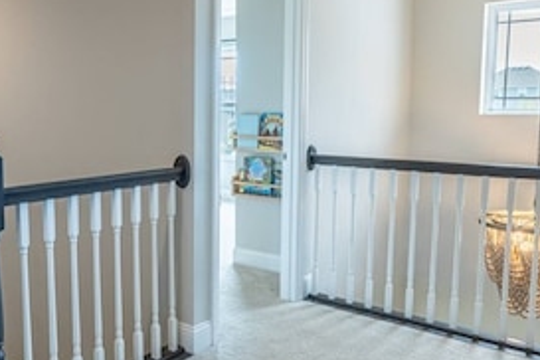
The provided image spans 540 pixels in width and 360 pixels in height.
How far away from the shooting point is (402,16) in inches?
183

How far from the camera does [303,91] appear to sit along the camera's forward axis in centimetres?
344

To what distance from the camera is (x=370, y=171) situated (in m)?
3.36

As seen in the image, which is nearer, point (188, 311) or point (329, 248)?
point (188, 311)

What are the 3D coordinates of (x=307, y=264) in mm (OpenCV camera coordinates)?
(223, 546, 3623)

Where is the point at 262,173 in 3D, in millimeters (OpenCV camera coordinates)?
(-91, -59, 4562)

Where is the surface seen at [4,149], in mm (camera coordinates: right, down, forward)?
(-1881, -216, 3671)

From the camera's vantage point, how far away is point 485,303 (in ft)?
15.7

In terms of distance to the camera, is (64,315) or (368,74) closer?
(64,315)

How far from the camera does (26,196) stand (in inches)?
77.1

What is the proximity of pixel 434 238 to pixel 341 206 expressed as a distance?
0.84 metres

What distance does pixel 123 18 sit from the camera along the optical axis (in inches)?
113

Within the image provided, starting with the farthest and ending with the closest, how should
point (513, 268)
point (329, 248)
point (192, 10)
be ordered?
point (329, 248) → point (513, 268) → point (192, 10)

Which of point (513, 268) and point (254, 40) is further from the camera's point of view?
point (254, 40)

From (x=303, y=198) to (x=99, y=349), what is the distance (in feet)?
5.44

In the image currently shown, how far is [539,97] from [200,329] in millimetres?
3237

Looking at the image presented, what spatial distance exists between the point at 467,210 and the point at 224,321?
96.0 inches

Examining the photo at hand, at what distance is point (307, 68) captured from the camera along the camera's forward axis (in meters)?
3.43

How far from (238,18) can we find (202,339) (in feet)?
8.99

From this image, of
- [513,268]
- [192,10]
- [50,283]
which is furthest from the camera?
[513,268]

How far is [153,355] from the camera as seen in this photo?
263cm

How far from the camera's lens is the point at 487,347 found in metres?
2.96

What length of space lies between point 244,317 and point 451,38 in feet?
9.54
